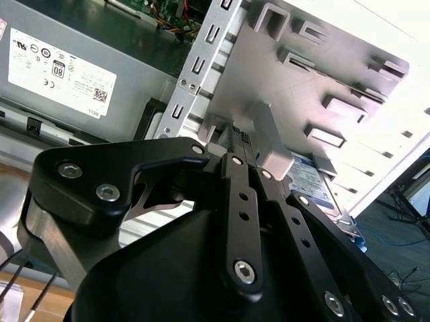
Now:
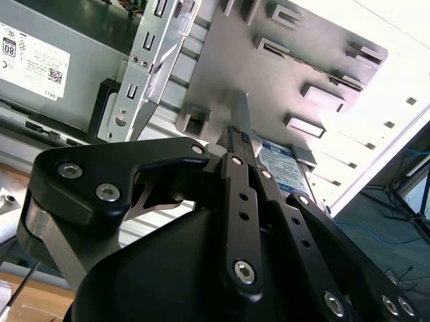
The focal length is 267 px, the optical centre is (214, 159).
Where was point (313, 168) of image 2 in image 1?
[333, 177]
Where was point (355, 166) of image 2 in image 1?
[372, 174]
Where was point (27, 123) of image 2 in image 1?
[70, 140]
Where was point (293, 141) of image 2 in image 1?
[312, 150]
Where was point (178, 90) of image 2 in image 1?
[202, 101]
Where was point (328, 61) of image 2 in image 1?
[350, 74]
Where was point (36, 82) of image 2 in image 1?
[81, 101]
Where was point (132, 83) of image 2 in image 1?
[178, 104]
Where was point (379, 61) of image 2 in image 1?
[402, 74]
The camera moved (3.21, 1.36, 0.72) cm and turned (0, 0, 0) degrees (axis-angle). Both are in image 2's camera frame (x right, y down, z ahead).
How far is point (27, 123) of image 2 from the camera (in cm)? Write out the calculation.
Match in image 1: (70, 140)
Lens distortion: small
Corrected for the turn = (70, 140) rotated by (0, 0, 0) degrees = (70, 140)
Shift in x = 70 - 27 = 43 px
Pixels from centre = 70 - 214 = -144 px
Depth = (focal length × move right - pixels from centre × move ahead) / shift = (267 × 3.21 - (-144) × 0.72) / 43 = (857.07 - (-103.68)) / 43 = 960.75 / 43 = 22.3 cm
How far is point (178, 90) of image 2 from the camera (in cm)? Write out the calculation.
Match in image 1: (202, 101)
Lens distortion: small
Corrected for the turn = (202, 101) rotated by (0, 0, 0) degrees = (202, 101)
Shift in x = 202 - 178 = 24 px
Pixels from centre = 202 - 214 = -12 px
Depth = (focal length × move right - pixels from centre × move ahead) / shift = (267 × 3.21 - (-12) × 0.72) / 24 = (857.07 - (-8.64)) / 24 = 865.71 / 24 = 36.1 cm
